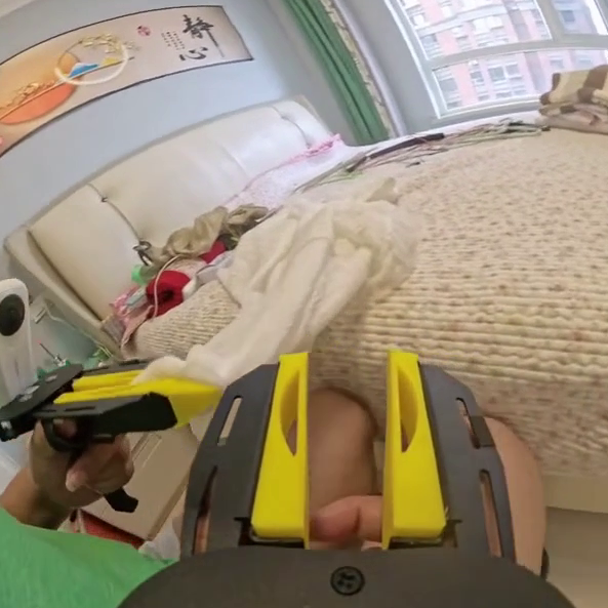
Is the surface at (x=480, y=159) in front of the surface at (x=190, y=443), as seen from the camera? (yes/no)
Yes.
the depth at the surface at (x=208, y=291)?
799mm.
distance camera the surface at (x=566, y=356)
192mm.
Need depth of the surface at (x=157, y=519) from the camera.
1064mm.
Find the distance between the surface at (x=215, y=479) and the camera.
64mm.
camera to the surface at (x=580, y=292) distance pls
203mm.
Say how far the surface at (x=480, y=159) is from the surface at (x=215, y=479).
1019mm.
